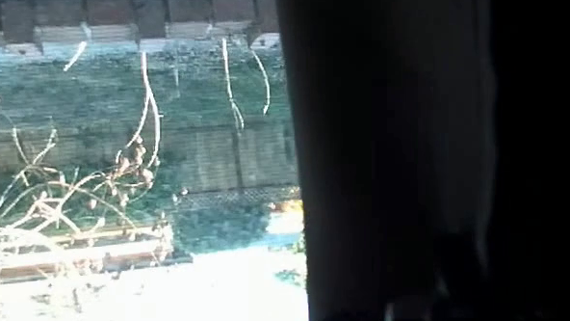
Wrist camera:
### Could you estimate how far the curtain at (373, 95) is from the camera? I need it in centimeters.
approx. 20.3 cm

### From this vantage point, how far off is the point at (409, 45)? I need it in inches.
approx. 8.0 in

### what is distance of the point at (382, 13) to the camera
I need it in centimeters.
approx. 20.5 cm

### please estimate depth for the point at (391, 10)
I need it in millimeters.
approx. 204 mm

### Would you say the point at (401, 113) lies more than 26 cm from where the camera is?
no

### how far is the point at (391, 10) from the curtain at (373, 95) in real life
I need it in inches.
approx. 1.0 in

